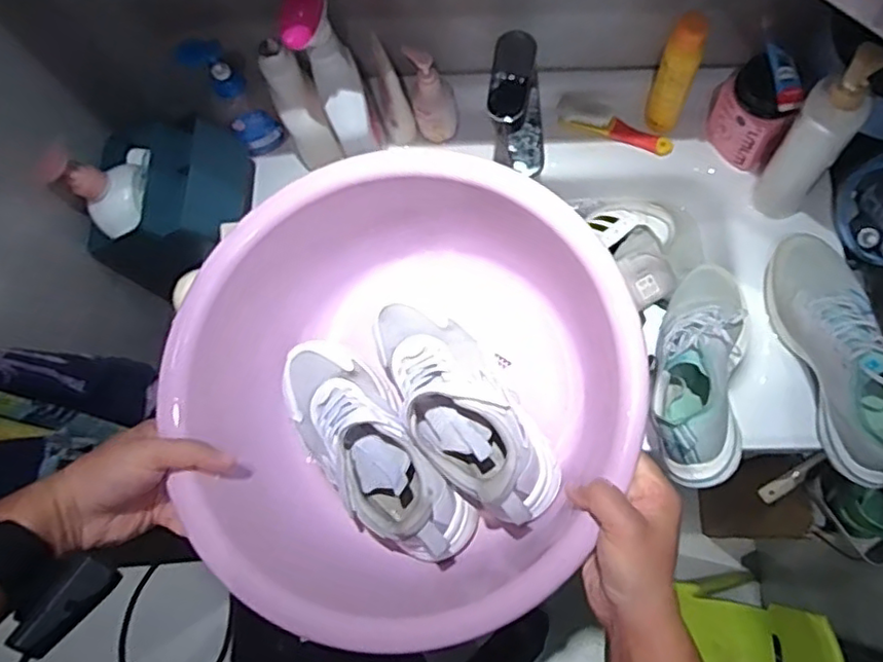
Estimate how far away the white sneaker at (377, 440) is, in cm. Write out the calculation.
Edges: (293, 348), (448, 560)
True size parallel to the image plane ≈ 23.5 cm
Size in the image = √((448 - 293)² + (560 - 348)²) = 263 px
Focal length ≈ 640 px
Distance = focal length × true size / size in the image = 640 × 23.5 / 263 = 57.2 cm
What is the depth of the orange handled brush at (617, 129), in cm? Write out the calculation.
Edges: (557, 104), (674, 144)
True size parallel to the image plane ≈ 16.3 cm
Size in the image = √((674 - 557)² + (144 - 104)²) = 124 px
Distance = focal length × true size / size in the image = 640 × 16.3 / 124 = 84.1 cm
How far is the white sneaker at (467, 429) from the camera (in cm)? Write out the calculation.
Edges: (386, 305), (535, 520)
True size parallel to the image plane ≈ 23.3 cm
Size in the image = √((535 - 386)² + (520 - 305)²) = 262 px
Distance = focal length × true size / size in the image = 640 × 23.3 / 262 = 56.9 cm
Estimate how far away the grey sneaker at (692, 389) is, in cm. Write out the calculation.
Edges: (702, 264), (693, 488)
True size parallel to the image plane ≈ 25.3 cm
Size in the image = √((702 - 693)² + (488 - 264)²) = 224 px
Distance = focal length × true size / size in the image = 640 × 25.3 / 224 = 72.3 cm
